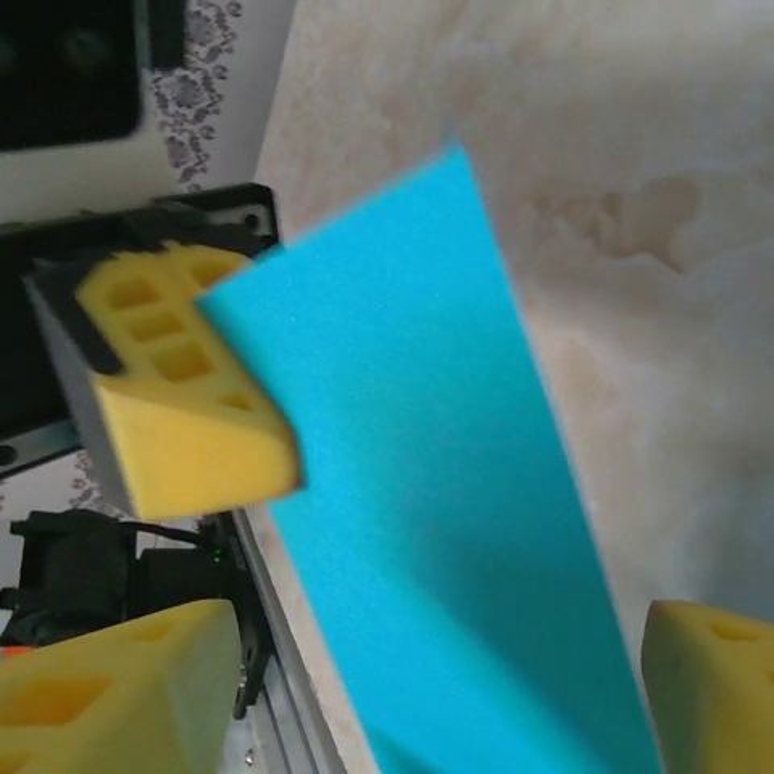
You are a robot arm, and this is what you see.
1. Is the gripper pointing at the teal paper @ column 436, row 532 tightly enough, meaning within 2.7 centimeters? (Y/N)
Y
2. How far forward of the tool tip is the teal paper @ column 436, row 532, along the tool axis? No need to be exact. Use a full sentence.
The approach depth from the fingertips to the teal paper @ column 436, row 532 is about 1 centimeter.
